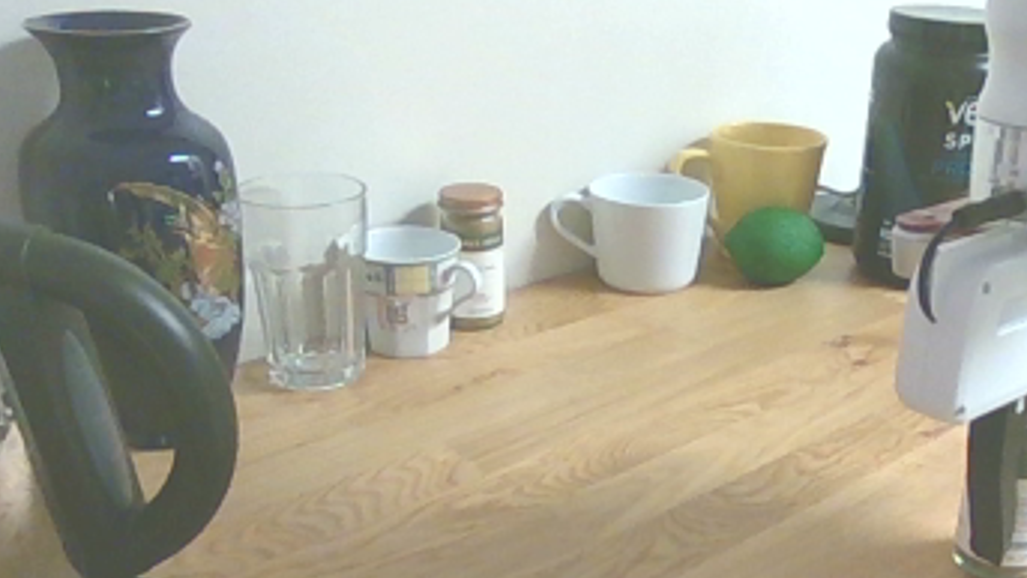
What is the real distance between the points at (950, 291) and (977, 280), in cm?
1.2
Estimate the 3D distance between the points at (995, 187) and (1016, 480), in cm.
15.0
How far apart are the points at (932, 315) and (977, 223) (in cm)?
4.6
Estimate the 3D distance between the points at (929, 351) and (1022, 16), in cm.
15.0
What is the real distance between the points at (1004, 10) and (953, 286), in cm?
12.5
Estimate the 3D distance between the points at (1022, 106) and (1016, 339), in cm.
10.5
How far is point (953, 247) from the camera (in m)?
0.51
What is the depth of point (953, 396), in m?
0.52
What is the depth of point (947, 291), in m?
0.51
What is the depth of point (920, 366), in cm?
52.6
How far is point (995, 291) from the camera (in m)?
0.52
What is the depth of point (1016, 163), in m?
0.53
